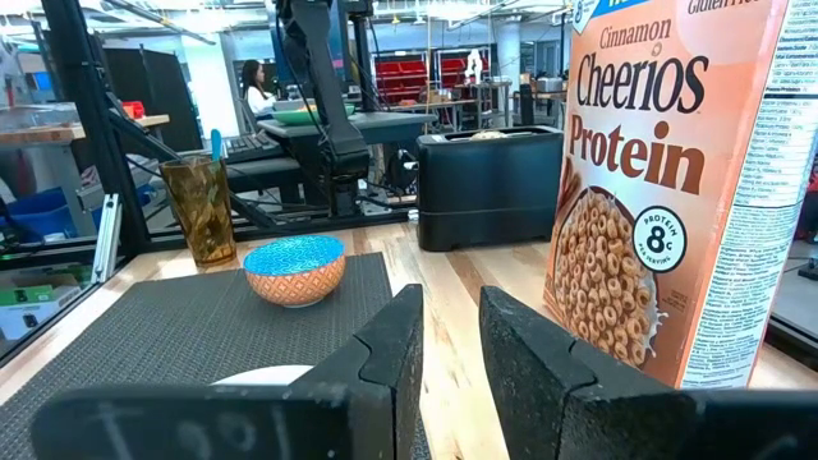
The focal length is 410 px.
to get to the cereal box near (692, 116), which way does the gripper go and how far on each axis
A. left: 5.8 in / up: 1.4 in / forward: 5.7 in
B. right: 5.8 in / up: 1.4 in / forward: 5.7 in
C. right: 5.8 in / down: 1.4 in / forward: 5.7 in
D. left: 5.8 in / down: 1.4 in / forward: 5.7 in
Answer: B. right: 5.8 in / up: 1.4 in / forward: 5.7 in
